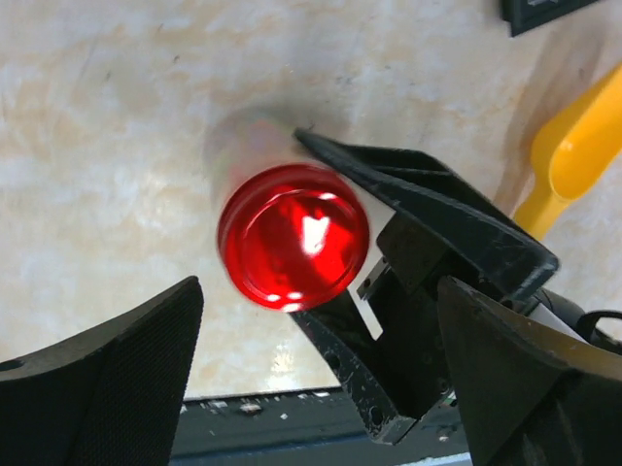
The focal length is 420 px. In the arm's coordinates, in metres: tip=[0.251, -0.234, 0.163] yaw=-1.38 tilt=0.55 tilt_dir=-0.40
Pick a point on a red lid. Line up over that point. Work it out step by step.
Red lid: at (293, 230)
Where the gripper would land: (246, 174)
Error right in the image ~ -0.002 m
Error up in the image ~ 0.012 m, ignoring height (the point only appears below the landing spot because of the viewpoint)
Image right, in the arm's axes = (cos(yaw), sin(yaw)) = (cos(-1.38), sin(-1.38)) = (0.190, -0.982)
Image up, in the arm's axes = (-sin(yaw), cos(yaw)) = (0.982, 0.190)
Move = error right * image right + error up * image up = -0.002 * (0.190, -0.982) + 0.012 * (0.982, 0.190) = (0.011, 0.004) m
Target = tip + move = (0.251, -0.234) + (0.011, 0.004) = (0.262, -0.230) m
Length of the move = sqrt(0.011**2 + 0.004**2) = 0.012 m
Already lined up (within 0.02 m)? 0.012 < 0.02, so yes
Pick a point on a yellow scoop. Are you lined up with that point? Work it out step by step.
Yellow scoop: at (580, 140)
Where the gripper would land: (246, 174)
Error right in the image ~ 0.241 m
Error up in the image ~ 0.017 m
Image right, in the arm's axes = (cos(yaw), sin(yaw)) = (cos(-1.38), sin(-1.38)) = (0.190, -0.982)
Image up, in the arm's axes = (-sin(yaw), cos(yaw)) = (0.982, 0.190)
Move = error right * image right + error up * image up = 0.241 * (0.190, -0.982) + 0.017 * (0.982, 0.190) = (0.062, -0.233) m
Target = tip + move = (0.251, -0.234) + (0.062, -0.233) = (0.313, -0.467) m
Length of the move = sqrt(0.062**2 + (-0.233)**2) = 0.241 m
Lined up (within 0.02 m)? 0.241 >= 0.02, so no
